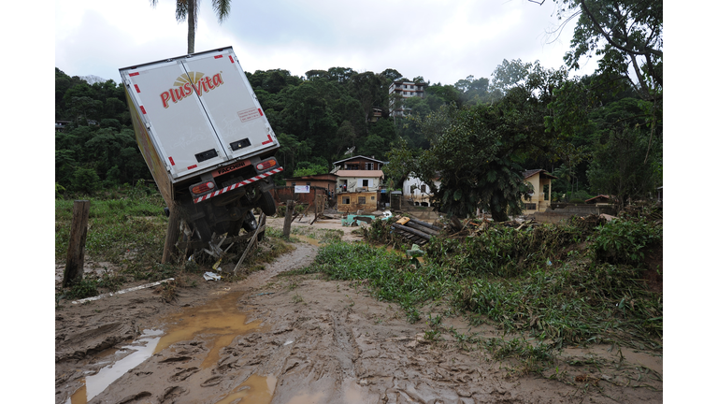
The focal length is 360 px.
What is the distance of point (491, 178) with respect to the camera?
50.9 feet

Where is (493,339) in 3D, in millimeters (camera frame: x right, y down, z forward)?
(1421, 1461, 3797)

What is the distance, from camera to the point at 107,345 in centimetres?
398

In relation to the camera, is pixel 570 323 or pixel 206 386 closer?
pixel 206 386

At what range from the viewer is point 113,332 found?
14.1 ft

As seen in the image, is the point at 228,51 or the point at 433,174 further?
the point at 433,174

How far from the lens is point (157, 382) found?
3178 millimetres

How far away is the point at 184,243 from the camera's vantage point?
7.74 metres

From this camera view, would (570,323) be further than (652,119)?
No

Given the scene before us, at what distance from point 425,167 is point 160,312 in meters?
13.8

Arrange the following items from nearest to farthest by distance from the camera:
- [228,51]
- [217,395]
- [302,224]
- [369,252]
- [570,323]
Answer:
[217,395], [570,323], [228,51], [369,252], [302,224]

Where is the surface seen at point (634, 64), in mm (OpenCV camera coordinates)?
(4237, -2108, 5516)

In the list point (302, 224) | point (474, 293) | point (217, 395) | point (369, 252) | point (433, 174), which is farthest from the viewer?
point (302, 224)

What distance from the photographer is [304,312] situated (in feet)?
16.3

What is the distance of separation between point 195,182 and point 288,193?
3004 centimetres

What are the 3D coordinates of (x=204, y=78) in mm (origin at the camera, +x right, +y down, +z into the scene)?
(-3101, -2483, 7184)

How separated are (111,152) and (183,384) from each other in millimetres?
39232

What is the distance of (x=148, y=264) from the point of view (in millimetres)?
7676

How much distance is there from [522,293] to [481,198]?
1179cm

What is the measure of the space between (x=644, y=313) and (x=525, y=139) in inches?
462

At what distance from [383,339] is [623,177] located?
26191 millimetres

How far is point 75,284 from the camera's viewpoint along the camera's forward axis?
5.64 metres

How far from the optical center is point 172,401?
2.89 m
